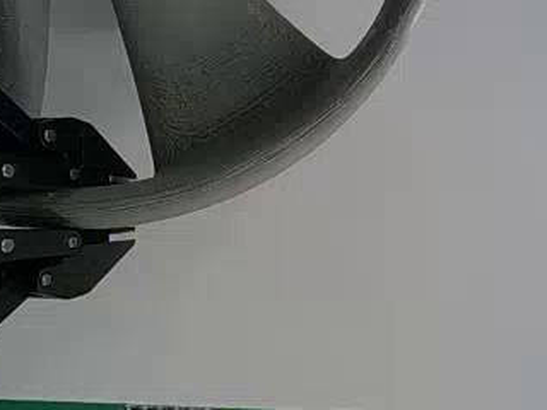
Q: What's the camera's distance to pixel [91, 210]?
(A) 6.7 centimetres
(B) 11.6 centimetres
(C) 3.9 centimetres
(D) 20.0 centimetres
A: B
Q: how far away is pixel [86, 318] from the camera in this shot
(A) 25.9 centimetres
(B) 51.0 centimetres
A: A
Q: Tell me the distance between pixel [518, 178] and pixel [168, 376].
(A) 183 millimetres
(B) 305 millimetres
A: B
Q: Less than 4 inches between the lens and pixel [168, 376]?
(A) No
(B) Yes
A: A
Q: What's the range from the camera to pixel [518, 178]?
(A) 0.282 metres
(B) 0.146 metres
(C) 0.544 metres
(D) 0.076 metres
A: A
